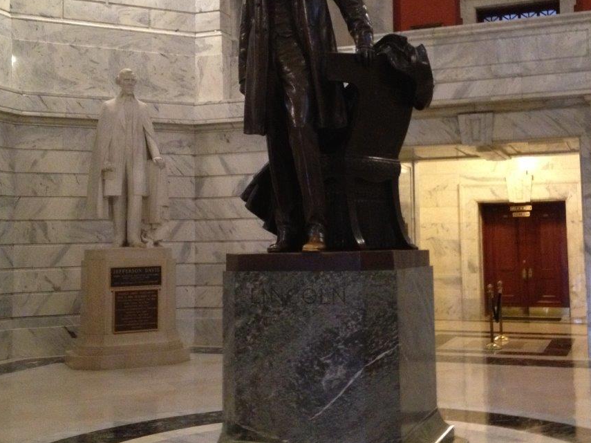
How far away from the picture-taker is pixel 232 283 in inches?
165

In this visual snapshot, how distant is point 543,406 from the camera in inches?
253

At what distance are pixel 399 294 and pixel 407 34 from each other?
291 inches

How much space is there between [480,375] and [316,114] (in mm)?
4809

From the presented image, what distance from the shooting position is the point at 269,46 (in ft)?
14.1

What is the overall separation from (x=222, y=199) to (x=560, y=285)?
7.62 m

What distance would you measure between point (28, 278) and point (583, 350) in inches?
279

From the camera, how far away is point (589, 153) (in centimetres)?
978

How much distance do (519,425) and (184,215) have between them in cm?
699

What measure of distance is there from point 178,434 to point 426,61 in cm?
296

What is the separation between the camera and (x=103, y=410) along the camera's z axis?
6.61 metres

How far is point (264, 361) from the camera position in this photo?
401 cm

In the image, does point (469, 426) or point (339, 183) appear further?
point (469, 426)

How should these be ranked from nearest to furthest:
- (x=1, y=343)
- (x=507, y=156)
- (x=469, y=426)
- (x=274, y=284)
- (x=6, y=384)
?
1. (x=274, y=284)
2. (x=469, y=426)
3. (x=6, y=384)
4. (x=1, y=343)
5. (x=507, y=156)

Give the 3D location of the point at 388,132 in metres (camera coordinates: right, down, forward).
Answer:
(0.50, -0.49, 4.45)

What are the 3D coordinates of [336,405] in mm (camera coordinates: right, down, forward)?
(189, 847, 3839)

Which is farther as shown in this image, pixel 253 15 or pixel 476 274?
pixel 476 274

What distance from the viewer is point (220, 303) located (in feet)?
37.5

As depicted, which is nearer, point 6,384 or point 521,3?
point 6,384

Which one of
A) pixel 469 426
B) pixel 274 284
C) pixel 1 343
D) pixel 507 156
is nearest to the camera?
pixel 274 284

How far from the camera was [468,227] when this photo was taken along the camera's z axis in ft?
51.7

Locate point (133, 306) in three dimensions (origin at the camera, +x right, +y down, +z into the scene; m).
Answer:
(-1.83, 0.95, 9.41)

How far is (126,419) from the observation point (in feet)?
20.3
